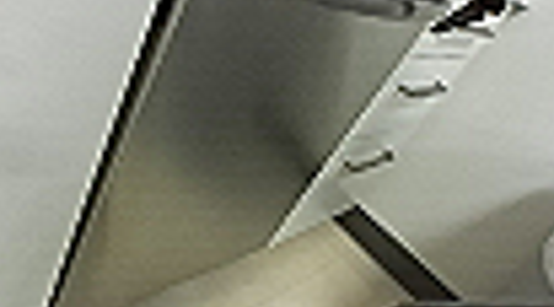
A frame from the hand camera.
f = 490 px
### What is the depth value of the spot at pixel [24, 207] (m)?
0.53

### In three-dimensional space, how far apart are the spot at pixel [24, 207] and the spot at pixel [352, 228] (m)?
1.28

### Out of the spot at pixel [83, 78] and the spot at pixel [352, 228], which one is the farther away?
spot at pixel [352, 228]

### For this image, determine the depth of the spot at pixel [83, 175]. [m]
0.56

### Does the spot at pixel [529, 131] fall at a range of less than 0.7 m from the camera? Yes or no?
No

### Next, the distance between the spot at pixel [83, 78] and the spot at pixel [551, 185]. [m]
1.22

